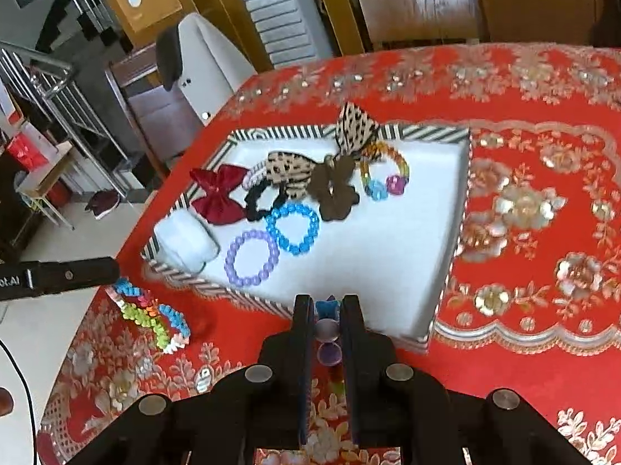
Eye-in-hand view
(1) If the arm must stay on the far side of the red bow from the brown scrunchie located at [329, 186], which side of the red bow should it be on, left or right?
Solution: left
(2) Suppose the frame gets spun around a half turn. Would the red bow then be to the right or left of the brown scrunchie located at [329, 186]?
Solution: right
